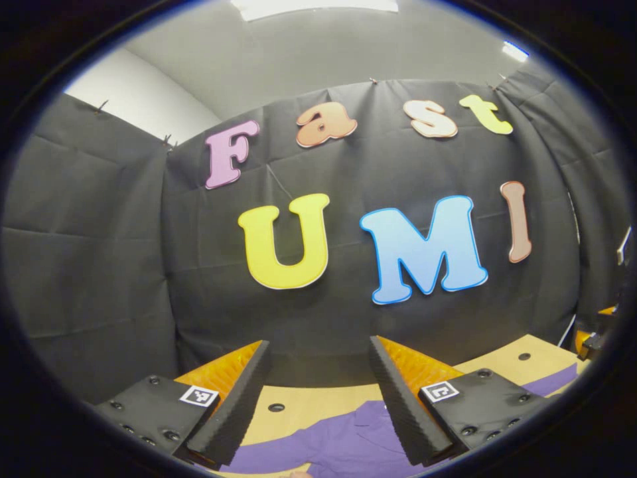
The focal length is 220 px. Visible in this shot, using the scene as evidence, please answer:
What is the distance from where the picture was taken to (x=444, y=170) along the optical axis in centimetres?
64.3

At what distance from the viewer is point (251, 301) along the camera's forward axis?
772 mm

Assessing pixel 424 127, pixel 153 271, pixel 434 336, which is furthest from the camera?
pixel 153 271

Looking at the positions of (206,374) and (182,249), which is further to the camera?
(182,249)

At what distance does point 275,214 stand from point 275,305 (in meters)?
0.399

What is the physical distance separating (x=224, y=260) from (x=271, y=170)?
489 millimetres

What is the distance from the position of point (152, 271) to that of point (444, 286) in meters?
1.325

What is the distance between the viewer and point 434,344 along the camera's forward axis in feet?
1.902

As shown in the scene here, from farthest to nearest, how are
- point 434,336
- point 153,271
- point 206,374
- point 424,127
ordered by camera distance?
point 153,271, point 424,127, point 434,336, point 206,374

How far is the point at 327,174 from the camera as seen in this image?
2.617 feet

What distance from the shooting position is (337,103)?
868 mm

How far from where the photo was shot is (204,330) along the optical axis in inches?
31.83

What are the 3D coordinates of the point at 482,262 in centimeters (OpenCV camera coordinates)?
(57.0, 8.8, 57.4)

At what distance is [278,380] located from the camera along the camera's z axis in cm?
67.6

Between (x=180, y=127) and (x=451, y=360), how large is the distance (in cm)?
352.7

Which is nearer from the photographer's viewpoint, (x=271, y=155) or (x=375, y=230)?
(x=375, y=230)

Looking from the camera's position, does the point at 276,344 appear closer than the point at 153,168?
Yes

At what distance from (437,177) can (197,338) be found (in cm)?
130.9

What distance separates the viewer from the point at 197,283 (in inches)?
33.89

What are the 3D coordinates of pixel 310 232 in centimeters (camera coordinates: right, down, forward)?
(-3.0, -2.9, 76.7)

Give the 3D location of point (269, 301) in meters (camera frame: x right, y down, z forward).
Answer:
(-0.183, 0.267, 0.751)

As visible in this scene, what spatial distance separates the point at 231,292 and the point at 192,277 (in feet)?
0.851

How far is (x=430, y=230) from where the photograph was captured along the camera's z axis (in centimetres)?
62.8
